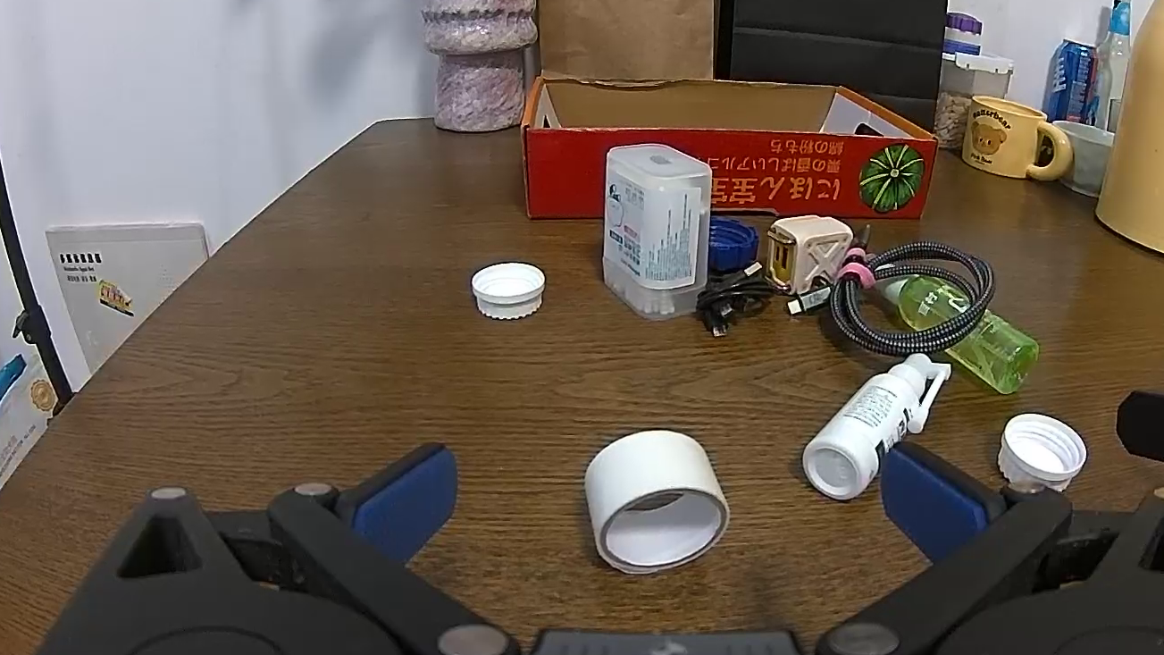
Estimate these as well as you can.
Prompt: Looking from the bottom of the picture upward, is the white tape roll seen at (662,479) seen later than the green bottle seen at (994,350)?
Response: no

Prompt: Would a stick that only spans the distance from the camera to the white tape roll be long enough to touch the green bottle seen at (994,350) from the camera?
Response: no

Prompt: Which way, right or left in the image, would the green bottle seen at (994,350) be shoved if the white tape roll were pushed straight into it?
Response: right

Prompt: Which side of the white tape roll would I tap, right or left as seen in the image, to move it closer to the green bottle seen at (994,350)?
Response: left

